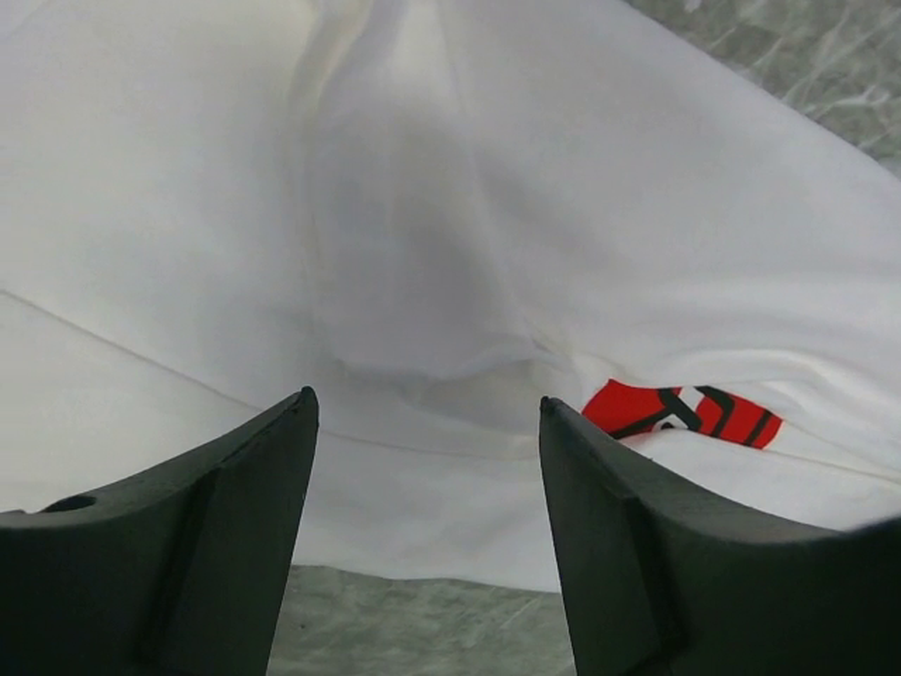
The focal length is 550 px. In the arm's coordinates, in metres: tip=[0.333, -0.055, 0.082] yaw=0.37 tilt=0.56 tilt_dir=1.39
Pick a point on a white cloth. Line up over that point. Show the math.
White cloth: at (437, 211)
Spot straight below the gripper: (382, 327)
Gap right in the image ≈ 0.021 m
Gap up in the image ≈ 0.040 m
Image right, in the arm's axes = (cos(yaw), sin(yaw)) = (cos(0.37), sin(0.37)) = (0.932, 0.362)
Image up, in the arm's axes = (-sin(yaw), cos(yaw)) = (-0.362, 0.932)
Move = gap right · image right + gap up · image up = 0.021 · (0.932, 0.362) + 0.040 · (-0.362, 0.932) = (0.005, 0.045) m
Target = tip + move = (0.333, -0.055) + (0.005, 0.045) = (0.338, -0.010) m
Length of the move = √(0.005² + 0.045²) = 0.045 m
Lined up to begin with (within 0.02 m)? 0.045 ≥ 0.02, so no
